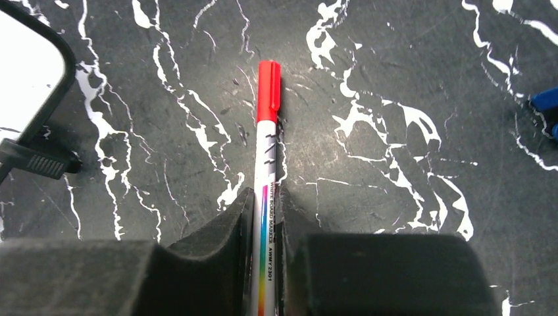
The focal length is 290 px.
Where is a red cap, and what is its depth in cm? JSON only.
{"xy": [270, 68], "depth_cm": 15.9}
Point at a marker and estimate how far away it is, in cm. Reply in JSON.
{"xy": [262, 304], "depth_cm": 11.3}
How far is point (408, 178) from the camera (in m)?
0.156
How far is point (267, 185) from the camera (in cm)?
13.7
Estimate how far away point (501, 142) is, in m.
0.152
